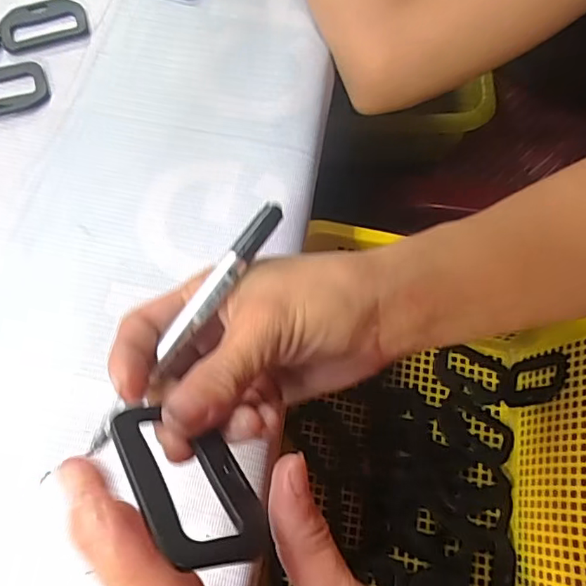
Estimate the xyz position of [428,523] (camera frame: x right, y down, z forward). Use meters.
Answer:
(0.102, 0.179, 0.418)

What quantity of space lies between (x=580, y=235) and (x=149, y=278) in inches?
8.57

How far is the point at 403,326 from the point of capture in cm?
22.5

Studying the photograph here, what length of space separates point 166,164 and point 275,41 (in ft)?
0.417

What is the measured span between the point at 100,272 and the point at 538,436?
1.130 feet

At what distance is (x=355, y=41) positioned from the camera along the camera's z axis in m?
0.345

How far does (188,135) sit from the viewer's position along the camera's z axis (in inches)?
13.05

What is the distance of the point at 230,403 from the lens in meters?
0.184

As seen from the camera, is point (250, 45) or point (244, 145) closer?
point (244, 145)

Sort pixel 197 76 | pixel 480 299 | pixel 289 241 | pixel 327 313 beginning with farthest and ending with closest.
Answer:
pixel 197 76, pixel 289 241, pixel 480 299, pixel 327 313

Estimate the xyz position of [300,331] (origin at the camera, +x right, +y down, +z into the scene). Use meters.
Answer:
(0.001, 0.015, 0.196)

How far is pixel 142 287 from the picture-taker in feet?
0.938

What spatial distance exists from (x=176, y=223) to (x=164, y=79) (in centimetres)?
11.4

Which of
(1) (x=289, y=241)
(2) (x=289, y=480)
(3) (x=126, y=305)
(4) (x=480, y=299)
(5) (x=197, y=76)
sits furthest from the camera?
(5) (x=197, y=76)

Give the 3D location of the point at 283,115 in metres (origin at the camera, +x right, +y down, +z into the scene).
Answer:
(-0.008, -0.114, 0.343)

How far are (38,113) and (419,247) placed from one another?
0.260m

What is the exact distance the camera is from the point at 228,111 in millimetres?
341

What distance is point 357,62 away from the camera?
0.353 meters

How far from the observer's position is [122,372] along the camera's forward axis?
0.180m

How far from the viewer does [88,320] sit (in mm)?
274

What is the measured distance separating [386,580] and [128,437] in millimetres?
309

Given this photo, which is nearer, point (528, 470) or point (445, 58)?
point (445, 58)

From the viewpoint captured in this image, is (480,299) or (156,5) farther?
(156,5)
